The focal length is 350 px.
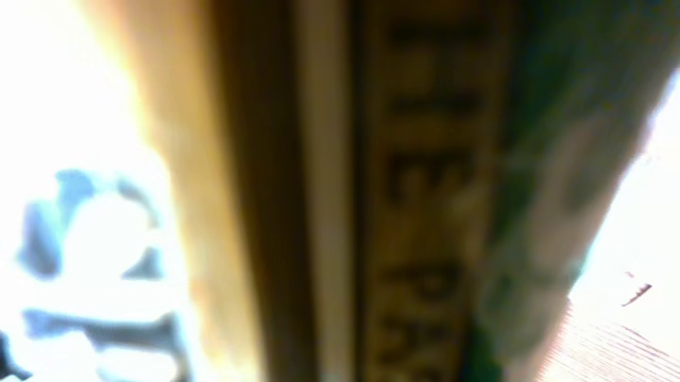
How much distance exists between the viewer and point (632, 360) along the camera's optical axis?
0.260 meters

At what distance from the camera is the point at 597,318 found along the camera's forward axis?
264 mm

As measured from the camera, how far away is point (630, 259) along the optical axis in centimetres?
25.5

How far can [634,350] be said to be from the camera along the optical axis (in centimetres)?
25.9

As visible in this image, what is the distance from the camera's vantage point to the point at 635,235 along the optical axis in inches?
9.94

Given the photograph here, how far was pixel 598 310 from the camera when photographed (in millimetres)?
263

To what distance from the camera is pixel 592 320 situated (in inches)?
10.41

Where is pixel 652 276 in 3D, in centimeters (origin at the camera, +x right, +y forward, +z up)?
(23.3, 25.2, -6.4)

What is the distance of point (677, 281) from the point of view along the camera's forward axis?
0.815ft

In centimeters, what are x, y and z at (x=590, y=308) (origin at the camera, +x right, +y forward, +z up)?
(19.6, 26.4, -9.2)

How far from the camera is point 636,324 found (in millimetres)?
257
